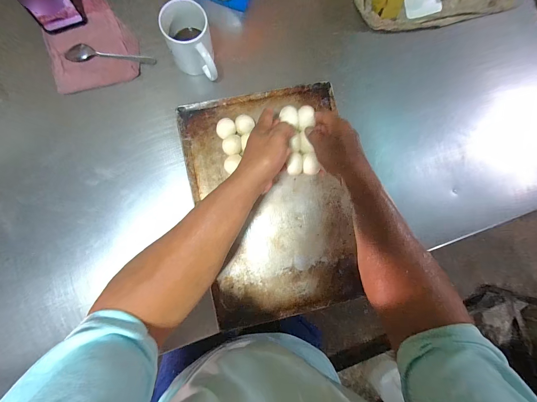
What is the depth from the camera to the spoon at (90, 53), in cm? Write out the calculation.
Opposite edges: (64, 56), (156, 59)
Physical size across the line of sight: about 18.3 cm
Apparent size = sqrt((156 - 64)^2 + (59 - 56)^2) = 92 px
Focal length: about 260 px
Depth = focal length * physical size / apparent size = 260 * 18.3 / 92 = 51.7 cm
